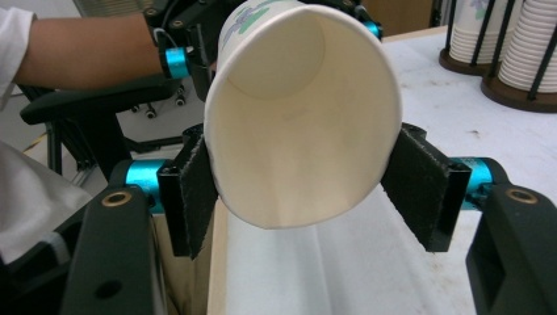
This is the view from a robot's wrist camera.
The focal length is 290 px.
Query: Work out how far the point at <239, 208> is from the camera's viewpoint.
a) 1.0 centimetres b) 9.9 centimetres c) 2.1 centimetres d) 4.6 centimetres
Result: b
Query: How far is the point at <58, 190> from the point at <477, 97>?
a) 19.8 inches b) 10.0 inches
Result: a
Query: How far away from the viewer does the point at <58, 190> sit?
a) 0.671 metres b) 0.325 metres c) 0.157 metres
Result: b
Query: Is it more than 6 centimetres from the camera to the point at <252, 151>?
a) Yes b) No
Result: a
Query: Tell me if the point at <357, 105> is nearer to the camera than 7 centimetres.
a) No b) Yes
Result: a
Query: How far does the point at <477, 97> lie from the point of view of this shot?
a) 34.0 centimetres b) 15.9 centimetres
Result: a
